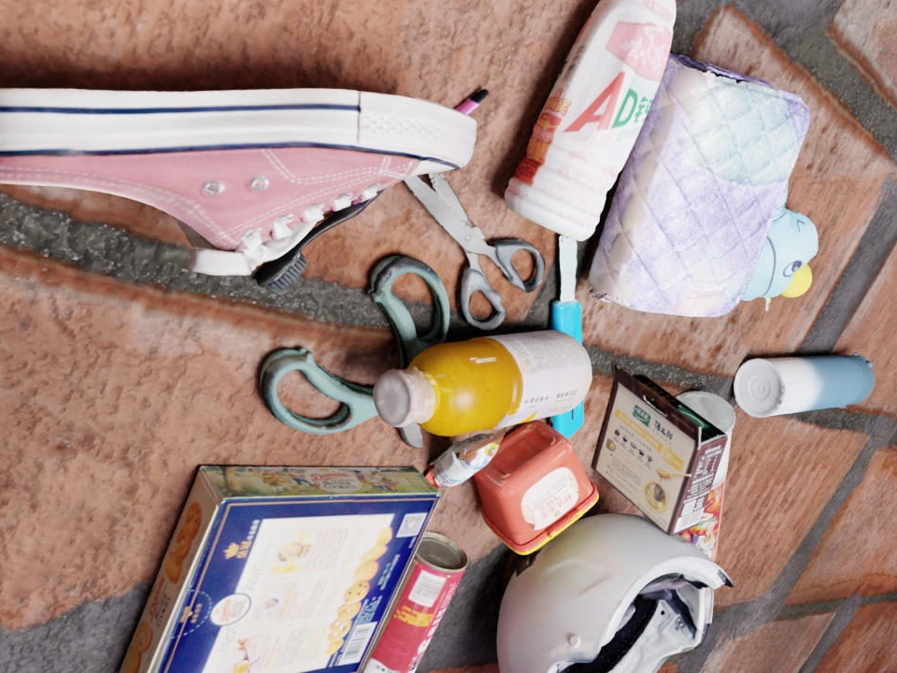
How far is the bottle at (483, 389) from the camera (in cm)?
62.3
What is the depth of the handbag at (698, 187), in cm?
68.0
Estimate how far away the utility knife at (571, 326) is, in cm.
71.7
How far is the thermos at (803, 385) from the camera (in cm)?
98.7
